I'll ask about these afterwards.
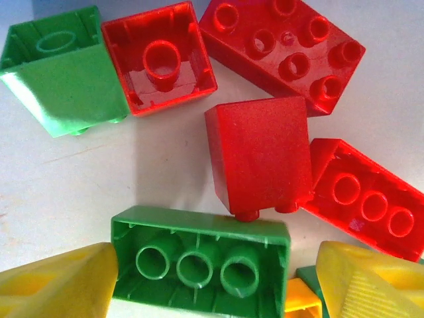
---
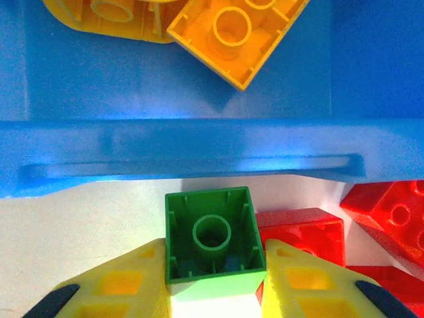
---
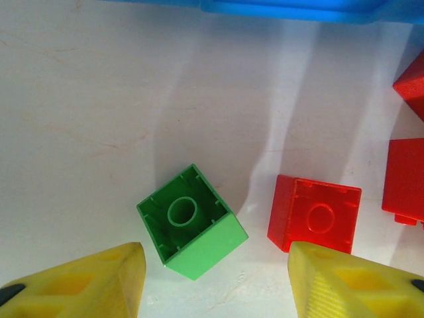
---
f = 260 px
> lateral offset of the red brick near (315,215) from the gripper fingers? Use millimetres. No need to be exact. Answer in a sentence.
I need to move sideways to line up with the red brick near (315,215), and the move is 43 mm right.
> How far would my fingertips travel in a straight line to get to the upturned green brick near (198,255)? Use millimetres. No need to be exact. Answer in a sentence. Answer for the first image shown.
The gap between the jaw tips and the upturned green brick near (198,255) is about 7 mm.
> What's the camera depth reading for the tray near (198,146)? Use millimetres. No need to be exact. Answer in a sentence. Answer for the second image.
Seen from the camera, the tray near (198,146) lies at a depth of 56 mm.
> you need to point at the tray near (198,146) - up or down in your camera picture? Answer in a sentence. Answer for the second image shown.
In image space, the end effector points at the tray near (198,146) after moving up.
